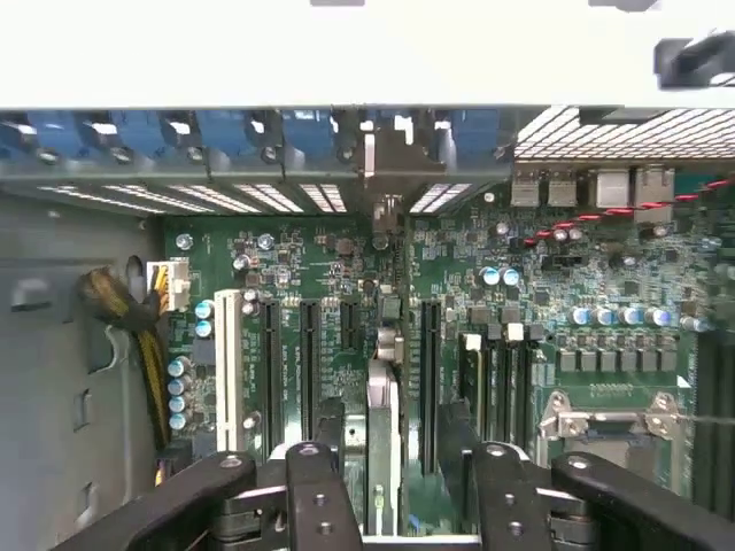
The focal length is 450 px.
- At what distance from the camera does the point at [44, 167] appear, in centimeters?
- 12.2 cm
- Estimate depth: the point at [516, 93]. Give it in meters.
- 0.081 m
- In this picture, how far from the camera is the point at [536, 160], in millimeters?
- 188 mm
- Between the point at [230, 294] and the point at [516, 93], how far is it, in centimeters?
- 17.3 cm
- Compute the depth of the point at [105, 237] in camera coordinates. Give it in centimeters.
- 19.0 cm
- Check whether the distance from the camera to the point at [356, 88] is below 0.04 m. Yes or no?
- No
